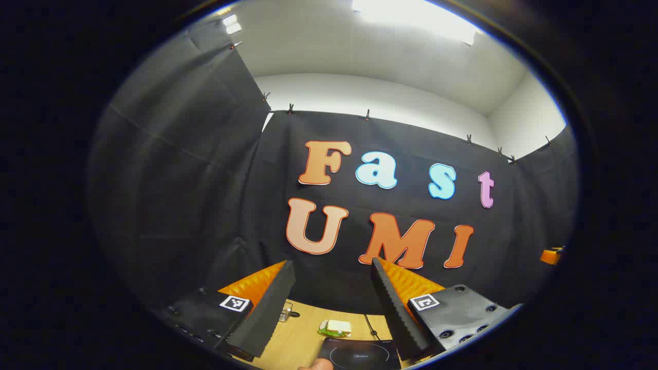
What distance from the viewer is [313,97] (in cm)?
233.2

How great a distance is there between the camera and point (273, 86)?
8.481 feet

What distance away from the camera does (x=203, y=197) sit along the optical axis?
0.572 metres

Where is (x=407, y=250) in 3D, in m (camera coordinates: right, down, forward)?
(0.397, 0.370, 0.708)

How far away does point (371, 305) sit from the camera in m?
0.652

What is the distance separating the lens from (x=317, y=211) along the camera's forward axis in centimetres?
85.4

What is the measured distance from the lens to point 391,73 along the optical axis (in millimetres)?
2126

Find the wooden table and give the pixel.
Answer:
(300, 339)

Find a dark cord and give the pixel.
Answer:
(372, 330)

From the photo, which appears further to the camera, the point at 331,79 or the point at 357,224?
the point at 331,79

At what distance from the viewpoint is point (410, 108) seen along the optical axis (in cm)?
207.6

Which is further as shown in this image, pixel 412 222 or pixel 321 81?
pixel 321 81

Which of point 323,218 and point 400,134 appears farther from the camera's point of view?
point 400,134

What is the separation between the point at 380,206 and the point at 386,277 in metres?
0.743

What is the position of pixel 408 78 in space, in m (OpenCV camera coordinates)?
(1.439, -2.220, 2.100)

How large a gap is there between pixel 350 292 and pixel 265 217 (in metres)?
0.672

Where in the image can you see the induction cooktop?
(362, 354)

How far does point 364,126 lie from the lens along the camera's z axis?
103.6 centimetres

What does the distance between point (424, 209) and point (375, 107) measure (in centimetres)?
200.9

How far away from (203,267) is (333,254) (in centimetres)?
65.3
